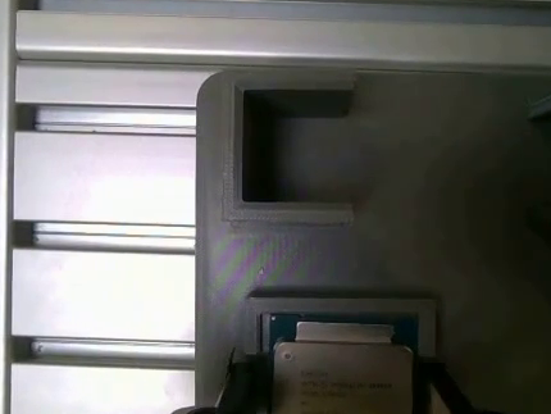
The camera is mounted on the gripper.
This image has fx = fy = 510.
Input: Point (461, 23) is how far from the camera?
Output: 0.167m
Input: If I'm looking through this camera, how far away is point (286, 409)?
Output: 0.151m
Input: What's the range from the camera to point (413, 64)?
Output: 0.168m
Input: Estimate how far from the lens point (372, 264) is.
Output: 0.162m
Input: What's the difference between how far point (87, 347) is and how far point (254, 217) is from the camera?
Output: 0.049m
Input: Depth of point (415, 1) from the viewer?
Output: 0.169m
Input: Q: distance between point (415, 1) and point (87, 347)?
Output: 0.162m
